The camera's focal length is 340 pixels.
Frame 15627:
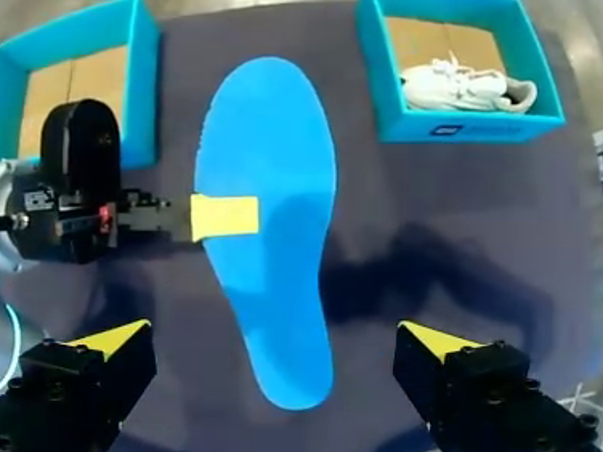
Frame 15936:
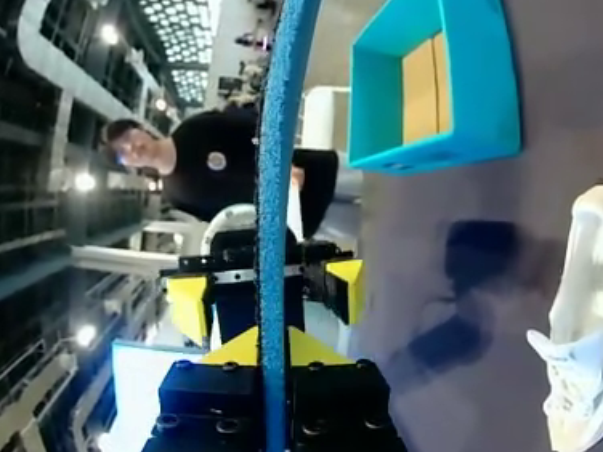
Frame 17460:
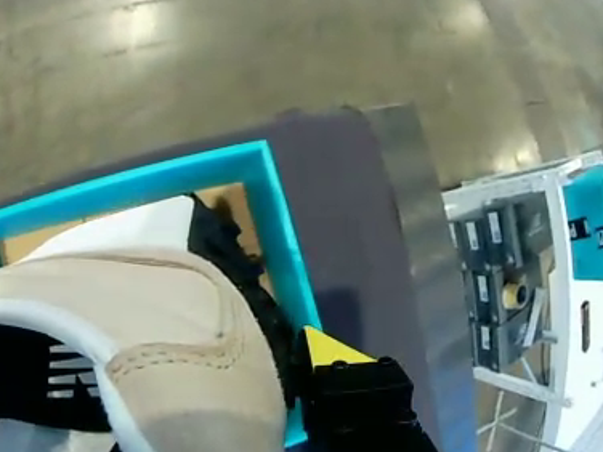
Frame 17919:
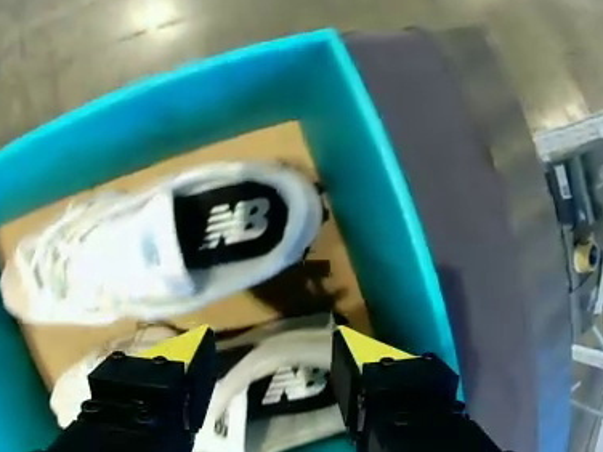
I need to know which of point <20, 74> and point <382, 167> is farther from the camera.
point <20, 74>

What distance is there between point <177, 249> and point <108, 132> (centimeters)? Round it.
approx. 9 cm

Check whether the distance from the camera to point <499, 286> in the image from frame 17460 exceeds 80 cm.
yes

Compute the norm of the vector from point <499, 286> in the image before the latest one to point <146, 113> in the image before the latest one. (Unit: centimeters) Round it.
approx. 146 cm

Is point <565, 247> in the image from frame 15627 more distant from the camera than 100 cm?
no

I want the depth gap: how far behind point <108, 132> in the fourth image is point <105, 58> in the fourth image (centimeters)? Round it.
approx. 81 cm

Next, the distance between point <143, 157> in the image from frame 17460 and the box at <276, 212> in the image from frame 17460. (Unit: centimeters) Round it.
approx. 21 cm

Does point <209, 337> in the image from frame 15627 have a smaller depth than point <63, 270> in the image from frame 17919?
no

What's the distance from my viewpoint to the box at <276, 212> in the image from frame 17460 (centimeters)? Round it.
approx. 31 cm

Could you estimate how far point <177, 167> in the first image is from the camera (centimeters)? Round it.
approx. 57 cm

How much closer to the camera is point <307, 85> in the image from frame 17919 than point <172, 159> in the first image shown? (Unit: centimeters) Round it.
34 cm

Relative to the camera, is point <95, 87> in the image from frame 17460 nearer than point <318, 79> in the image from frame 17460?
yes

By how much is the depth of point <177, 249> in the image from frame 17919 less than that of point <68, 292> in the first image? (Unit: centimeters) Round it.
37 cm

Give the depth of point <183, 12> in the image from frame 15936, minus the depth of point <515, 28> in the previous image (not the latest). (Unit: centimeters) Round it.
435 cm

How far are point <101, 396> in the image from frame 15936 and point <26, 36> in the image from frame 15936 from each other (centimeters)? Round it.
approx. 735 cm

